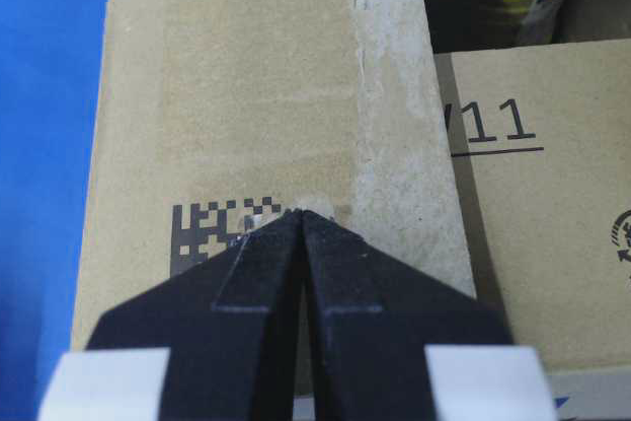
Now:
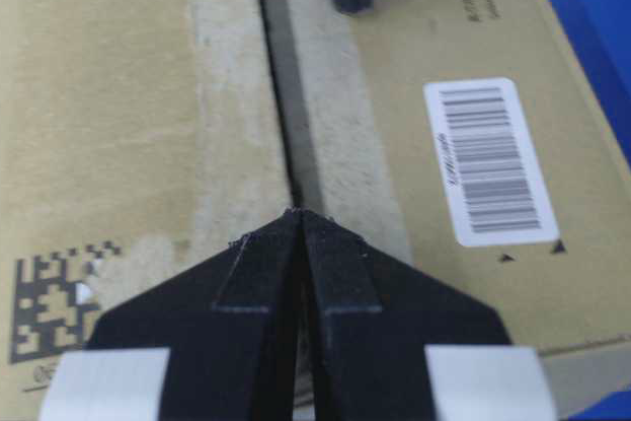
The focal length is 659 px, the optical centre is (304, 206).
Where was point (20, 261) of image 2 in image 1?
[178, 207]
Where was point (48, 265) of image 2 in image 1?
[206, 214]
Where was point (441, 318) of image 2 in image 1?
on the gripper
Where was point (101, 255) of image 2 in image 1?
[261, 210]
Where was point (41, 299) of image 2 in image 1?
[200, 248]
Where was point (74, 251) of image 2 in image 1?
[233, 203]
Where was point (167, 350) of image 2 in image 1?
on the gripper
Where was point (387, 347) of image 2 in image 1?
on the gripper
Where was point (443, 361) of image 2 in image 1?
on the gripper
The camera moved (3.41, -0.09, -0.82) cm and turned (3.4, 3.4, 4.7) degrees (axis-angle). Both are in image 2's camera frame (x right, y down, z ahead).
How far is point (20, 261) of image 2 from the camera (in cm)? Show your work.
Match in image 1: (178, 207)
Lens distortion: small
Without the rotation = (178, 207) rotated by (-3.4, -3.4, -4.7) degrees = (139, 259)
Parallax in x = 139 − 20 = 119 px
Pixels from centre = 139 − 304 = -165 px
Depth = (focal length × move right − pixels from centre × move ahead) / parallax = (659 × 3.41 − (-165) × (-0.82)) / 119 = (2247.19 − 135.3) / 119 = 2111.89 / 119 = 17.7 cm
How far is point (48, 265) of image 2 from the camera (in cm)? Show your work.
Match in image 1: (206, 214)
Lens distortion: small
Without the rotation = (206, 214) rotated by (-3.4, -3.4, -4.7) degrees = (168, 263)
Parallax in x = 168 − 48 = 120 px
Pixels from centre = 168 − 304 = -136 px
Depth = (focal length × move right − pixels from centre × move ahead) / parallax = (659 × 3.41 − (-136) × (-0.82)) / 120 = (2247.19 − 111.52) / 120 = 2135.67 / 120 = 17.8 cm
